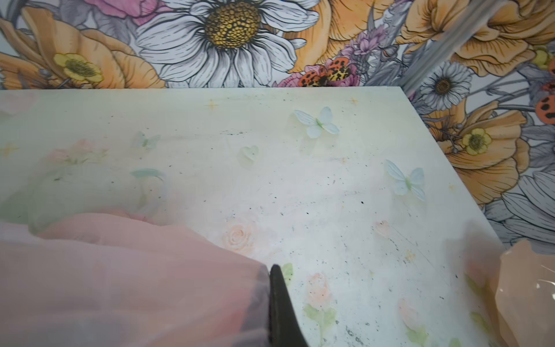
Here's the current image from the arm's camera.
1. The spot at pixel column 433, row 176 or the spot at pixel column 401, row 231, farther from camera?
The spot at pixel column 433, row 176.
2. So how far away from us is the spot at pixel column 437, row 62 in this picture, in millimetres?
Roughly 555 mm.
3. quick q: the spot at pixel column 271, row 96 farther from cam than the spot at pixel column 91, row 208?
Yes.
